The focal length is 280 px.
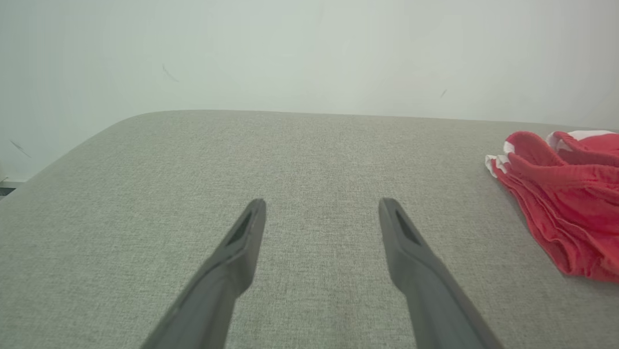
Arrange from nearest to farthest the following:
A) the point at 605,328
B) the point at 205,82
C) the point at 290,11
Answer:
the point at 605,328 < the point at 290,11 < the point at 205,82

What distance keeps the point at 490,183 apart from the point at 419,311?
10.35 inches

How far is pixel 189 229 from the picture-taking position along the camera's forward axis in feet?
0.766

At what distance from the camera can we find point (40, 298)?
0.601ft

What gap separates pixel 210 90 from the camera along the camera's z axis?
63.9cm

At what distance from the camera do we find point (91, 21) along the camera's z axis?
1.903 ft

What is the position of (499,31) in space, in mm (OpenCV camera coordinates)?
(380, -288, 554)

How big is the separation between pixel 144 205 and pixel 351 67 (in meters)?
0.492

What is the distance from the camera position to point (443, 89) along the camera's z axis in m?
0.615

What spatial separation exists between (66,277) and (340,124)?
1.132 ft

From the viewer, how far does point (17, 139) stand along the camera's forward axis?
2.322ft

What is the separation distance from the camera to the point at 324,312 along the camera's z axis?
0.174 meters

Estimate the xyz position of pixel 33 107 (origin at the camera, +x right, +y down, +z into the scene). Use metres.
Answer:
(-0.655, -0.160, 0.666)

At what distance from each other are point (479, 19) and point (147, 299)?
2.280 ft

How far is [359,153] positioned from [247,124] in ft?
0.583

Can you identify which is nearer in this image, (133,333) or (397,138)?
(133,333)

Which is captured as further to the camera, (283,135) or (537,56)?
(537,56)

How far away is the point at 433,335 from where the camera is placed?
0.198 feet

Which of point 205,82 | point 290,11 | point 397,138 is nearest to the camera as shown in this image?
point 397,138

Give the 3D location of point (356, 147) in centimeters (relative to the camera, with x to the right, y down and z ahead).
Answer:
(5.8, -3.2, 34.3)

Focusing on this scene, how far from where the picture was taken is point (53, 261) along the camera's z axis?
210 mm

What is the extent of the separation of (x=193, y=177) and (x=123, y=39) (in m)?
0.488

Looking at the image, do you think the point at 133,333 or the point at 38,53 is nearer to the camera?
the point at 133,333
